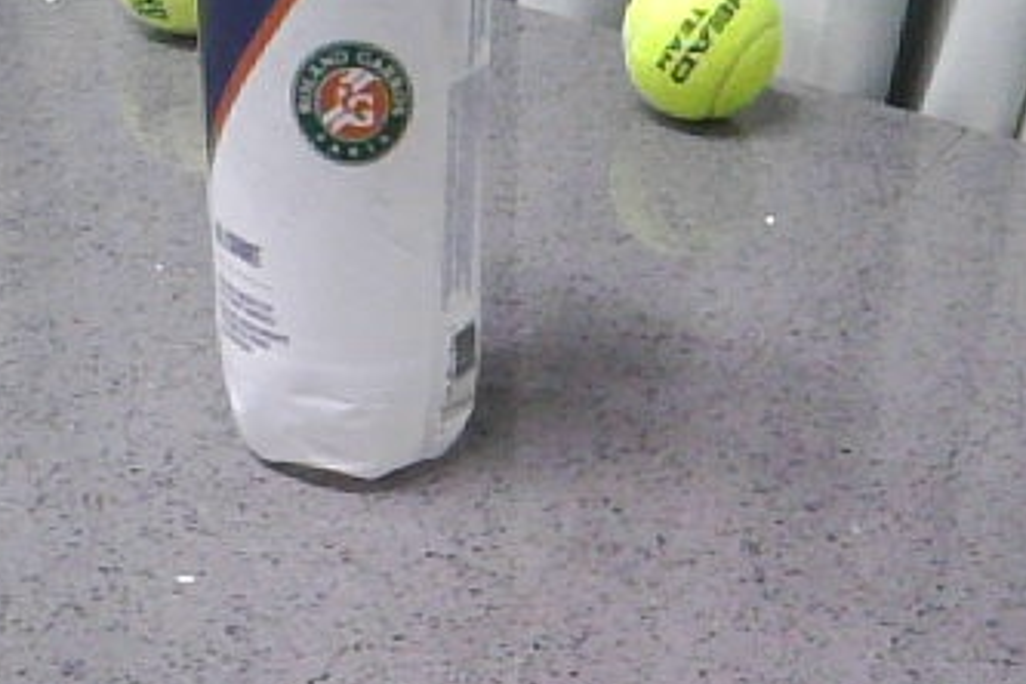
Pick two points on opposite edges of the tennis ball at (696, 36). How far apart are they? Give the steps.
True size ≈ 6.4 cm
Opposite edges: (623, 36), (781, 36)
Size in pixels = 781 - 623 = 158 px
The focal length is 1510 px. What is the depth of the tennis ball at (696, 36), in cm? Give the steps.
Distance from the camera = focal length * true size / size in pixels = 1510 * 6.4 / 158 = 61.2 cm
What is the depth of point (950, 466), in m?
0.46
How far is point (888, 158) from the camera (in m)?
0.63
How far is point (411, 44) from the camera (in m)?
0.34
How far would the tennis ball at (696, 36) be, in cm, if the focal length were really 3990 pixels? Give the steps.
Distance from the camera = focal length * true size / size in pixels = 3990 * 6.4 / 158 = 161.6 cm
